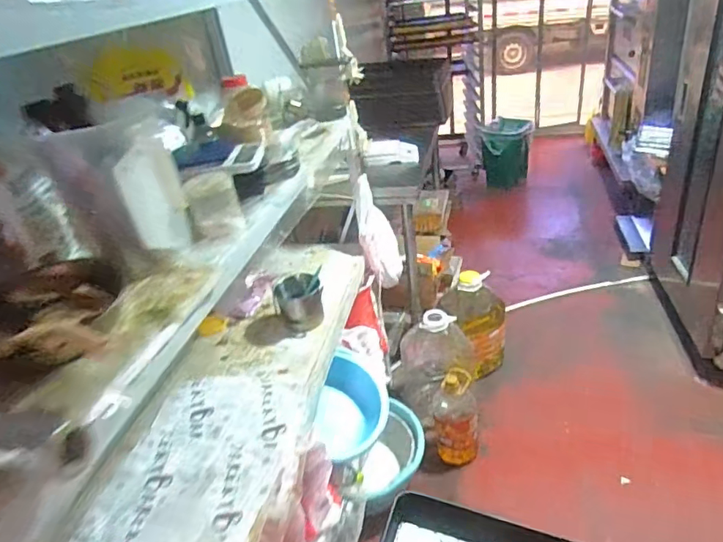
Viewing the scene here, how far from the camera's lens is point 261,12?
1.573 meters

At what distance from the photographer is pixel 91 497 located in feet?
3.564

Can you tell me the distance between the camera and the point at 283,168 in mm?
1187

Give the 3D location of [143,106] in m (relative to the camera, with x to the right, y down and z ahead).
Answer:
(-0.352, -0.267, 0.859)

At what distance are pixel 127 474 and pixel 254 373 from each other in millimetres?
365

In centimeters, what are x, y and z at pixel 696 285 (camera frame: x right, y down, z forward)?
(132.3, 5.6, 195.9)

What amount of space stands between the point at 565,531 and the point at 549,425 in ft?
1.072

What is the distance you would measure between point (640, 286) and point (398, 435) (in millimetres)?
1563

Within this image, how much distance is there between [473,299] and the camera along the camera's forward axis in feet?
6.859

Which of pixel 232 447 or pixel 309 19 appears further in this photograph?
pixel 309 19

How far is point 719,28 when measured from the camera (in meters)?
1.808

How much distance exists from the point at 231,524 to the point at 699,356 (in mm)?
1839

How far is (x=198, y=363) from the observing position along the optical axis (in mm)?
1403

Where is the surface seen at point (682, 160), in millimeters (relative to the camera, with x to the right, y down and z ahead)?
(1333, -461, 2067)

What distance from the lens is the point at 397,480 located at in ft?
5.494

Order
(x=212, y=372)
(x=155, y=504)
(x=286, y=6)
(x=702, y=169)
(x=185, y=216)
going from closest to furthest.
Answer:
(x=185, y=216), (x=155, y=504), (x=212, y=372), (x=286, y=6), (x=702, y=169)

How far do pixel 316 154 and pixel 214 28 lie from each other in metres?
0.648

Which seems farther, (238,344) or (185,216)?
(238,344)

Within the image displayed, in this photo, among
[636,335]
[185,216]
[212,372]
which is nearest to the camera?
[185,216]

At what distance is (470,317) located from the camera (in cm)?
210.1

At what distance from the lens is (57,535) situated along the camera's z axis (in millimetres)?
1013

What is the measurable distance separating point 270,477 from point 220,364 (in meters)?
0.421

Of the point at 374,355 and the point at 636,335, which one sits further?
the point at 636,335
